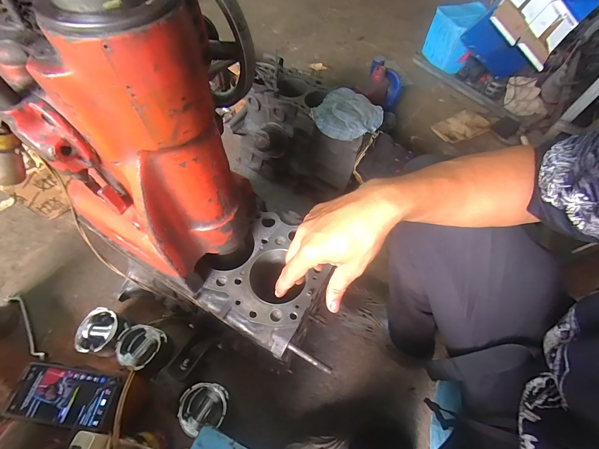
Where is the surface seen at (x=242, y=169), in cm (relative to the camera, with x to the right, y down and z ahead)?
(-20.0, -19.3, 98.6)

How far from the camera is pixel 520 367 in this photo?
354 millimetres

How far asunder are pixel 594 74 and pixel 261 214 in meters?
1.32

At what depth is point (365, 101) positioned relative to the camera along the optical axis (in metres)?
0.74

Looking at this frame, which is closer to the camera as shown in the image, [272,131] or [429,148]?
[272,131]

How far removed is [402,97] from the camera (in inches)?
45.87

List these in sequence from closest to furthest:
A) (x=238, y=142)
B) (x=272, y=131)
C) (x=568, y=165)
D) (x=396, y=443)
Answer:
(x=568, y=165), (x=396, y=443), (x=272, y=131), (x=238, y=142)

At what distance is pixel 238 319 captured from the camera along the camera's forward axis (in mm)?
468

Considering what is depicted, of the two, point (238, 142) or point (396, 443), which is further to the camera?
point (238, 142)

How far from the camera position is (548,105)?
109.0cm

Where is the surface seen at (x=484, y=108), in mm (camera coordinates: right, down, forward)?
(747, -471, 1137)

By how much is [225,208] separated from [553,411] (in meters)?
0.41

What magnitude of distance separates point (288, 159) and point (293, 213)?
0.37 m

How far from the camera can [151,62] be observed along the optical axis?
186 millimetres

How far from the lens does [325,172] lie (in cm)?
82.8

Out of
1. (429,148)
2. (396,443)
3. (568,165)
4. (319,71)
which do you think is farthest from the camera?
(319,71)

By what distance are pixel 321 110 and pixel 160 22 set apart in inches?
23.62

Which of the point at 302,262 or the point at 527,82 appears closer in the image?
the point at 302,262

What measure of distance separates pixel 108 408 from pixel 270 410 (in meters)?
0.32

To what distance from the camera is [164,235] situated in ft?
1.05

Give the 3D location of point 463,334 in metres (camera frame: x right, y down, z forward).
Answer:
(0.238, 0.160, 0.407)

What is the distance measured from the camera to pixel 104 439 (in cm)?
42.9

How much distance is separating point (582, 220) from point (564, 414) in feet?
0.61
